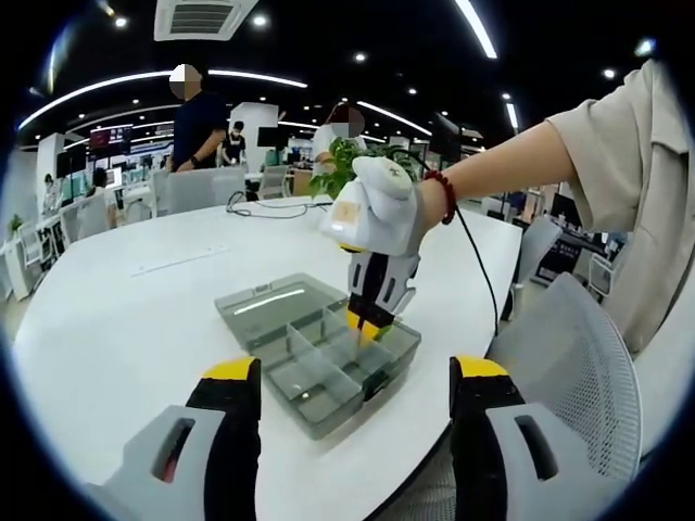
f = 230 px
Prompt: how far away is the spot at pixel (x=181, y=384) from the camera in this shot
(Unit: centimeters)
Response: 17

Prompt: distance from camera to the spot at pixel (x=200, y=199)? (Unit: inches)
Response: 37

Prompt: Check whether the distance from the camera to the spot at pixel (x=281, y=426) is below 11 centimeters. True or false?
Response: False

